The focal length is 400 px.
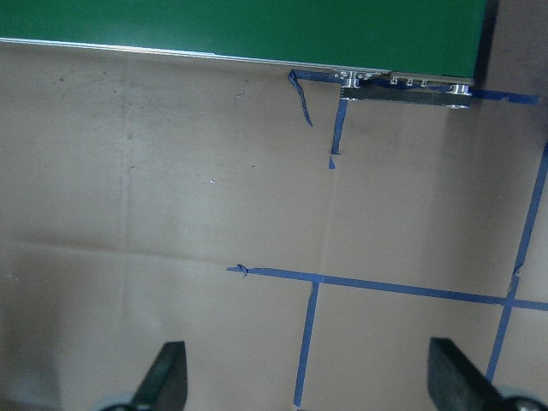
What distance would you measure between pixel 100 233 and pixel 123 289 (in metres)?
0.079

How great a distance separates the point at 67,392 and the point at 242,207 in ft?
1.205

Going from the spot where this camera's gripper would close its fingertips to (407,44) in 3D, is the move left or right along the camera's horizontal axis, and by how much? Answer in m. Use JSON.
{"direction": "right", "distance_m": 0.111}

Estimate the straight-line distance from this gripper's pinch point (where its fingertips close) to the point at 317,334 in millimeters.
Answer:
372

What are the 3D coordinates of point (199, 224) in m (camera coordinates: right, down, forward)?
(-0.095, 0.024, 0.494)

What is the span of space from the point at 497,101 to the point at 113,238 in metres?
0.484

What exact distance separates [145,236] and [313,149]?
9.26 inches

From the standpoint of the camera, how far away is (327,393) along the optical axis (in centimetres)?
53.0

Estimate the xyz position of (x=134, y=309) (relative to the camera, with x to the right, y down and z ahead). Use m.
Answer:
(-0.186, 0.136, 0.522)

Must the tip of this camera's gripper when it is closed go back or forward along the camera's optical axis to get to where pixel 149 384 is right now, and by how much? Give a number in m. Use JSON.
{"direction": "back", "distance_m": 0.044}

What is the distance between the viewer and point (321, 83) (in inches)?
17.75

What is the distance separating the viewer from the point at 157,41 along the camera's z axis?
384 millimetres

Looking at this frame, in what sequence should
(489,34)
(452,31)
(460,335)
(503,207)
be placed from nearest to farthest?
(452,31) < (489,34) < (503,207) < (460,335)

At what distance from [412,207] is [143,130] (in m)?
0.333

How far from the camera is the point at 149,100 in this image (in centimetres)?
46.6

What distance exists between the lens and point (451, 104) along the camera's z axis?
380 mm

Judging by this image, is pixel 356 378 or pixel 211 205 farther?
pixel 356 378

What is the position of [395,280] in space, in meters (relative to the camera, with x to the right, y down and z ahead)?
(0.148, 0.093, 0.493)

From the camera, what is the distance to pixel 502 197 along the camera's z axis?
465 millimetres

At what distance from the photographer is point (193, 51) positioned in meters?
0.384

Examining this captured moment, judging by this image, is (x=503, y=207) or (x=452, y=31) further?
(x=503, y=207)

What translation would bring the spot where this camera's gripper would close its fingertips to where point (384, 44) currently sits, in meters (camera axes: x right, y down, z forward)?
(0.091, -0.209, 0.214)

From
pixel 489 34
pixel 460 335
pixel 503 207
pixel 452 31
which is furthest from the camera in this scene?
pixel 460 335

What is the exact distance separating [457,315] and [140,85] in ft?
1.559

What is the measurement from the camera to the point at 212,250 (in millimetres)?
499

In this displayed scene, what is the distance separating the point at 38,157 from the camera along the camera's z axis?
0.488 metres

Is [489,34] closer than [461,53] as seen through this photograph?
No
